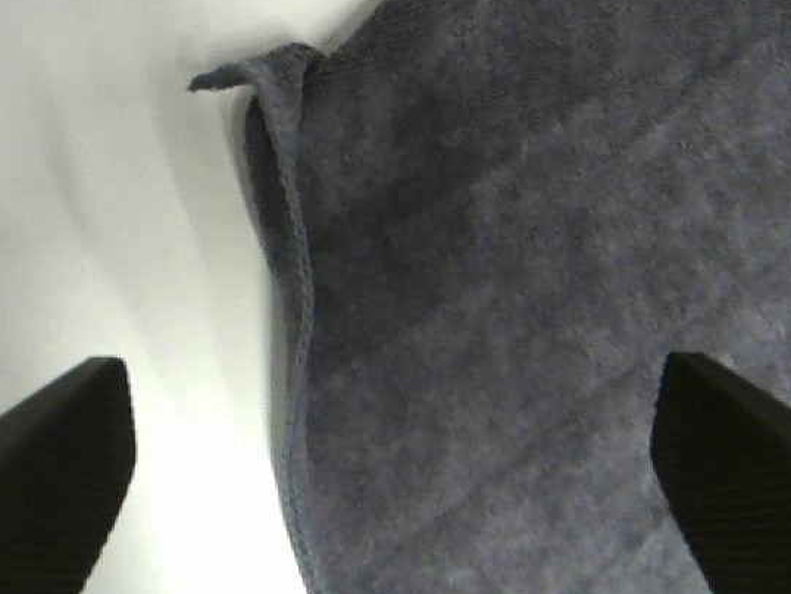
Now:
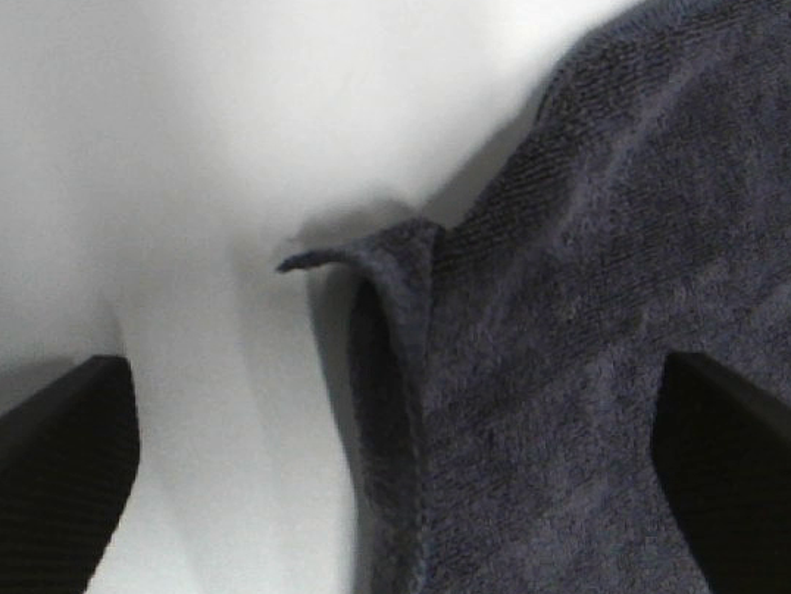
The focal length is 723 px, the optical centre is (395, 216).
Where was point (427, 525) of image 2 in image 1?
[333, 309]
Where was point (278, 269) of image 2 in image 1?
[189, 89]
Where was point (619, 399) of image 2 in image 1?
[503, 216]
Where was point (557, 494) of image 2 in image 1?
[449, 292]
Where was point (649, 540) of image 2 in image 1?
[535, 337]
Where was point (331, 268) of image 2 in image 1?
[237, 92]
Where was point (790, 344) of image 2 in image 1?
[667, 178]
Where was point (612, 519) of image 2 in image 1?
[500, 317]
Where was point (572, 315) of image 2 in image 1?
[456, 143]
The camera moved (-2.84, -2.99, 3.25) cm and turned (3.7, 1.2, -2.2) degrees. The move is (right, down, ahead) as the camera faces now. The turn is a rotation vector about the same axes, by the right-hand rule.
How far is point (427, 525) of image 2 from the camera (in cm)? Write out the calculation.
In image 1: (333, 309)
Lens distortion: small
Corrected for the turn = (333, 309) rotated by (-3.7, -1.2, 2.2) degrees = (313, 354)
Disparity in y = 354 - 525 = -171 px
Pixels from centre = 354 - 216 = 138 px
Depth = (focal length · move down - pixels from centre · move ahead) / disparity = (723 · (-2.99) - 138 · 3.25) / (-171) = (-2161.77 - 448.5) / (-171) = -2610.27 / (-171) = 15.3 cm
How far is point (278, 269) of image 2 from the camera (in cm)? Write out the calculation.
In image 1: (189, 89)
Lens distortion: small
Corrected for the turn = (189, 89) rotated by (-3.7, -1.2, 2.2) degrees = (179, 128)
Disparity in y = 128 - 269 = -141 px
Pixels from centre = 128 - 216 = -88 px
Depth = (focal length · move down - pixels from centre · move ahead) / disparity = (723 · (-2.99) - (-88) · 3.25) / (-141) = (-2161.77 - (-286)) / (-141) = -1875.77 / (-141) = 13.3 cm
